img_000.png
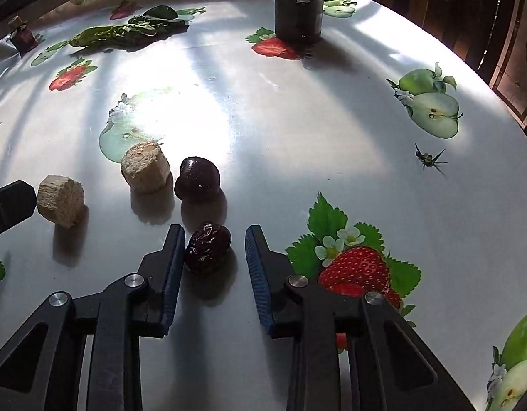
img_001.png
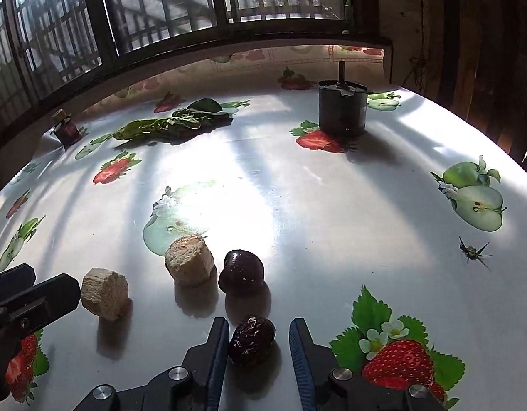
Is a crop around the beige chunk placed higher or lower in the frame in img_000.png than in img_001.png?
higher

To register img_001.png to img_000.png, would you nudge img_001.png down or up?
up

